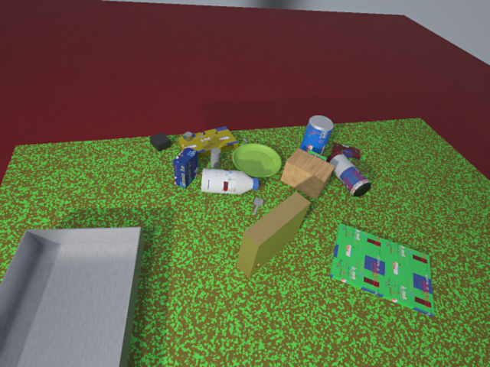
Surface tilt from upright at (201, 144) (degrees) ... 90
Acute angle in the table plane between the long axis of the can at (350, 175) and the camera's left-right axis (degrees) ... 66
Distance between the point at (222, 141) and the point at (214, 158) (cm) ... 9.1
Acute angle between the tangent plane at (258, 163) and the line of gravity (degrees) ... 90
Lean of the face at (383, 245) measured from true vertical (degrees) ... 90
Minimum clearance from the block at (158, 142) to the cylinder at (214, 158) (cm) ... 12.7
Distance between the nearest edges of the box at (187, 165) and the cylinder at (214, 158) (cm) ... 4.6
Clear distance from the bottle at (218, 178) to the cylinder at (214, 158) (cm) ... 4.5
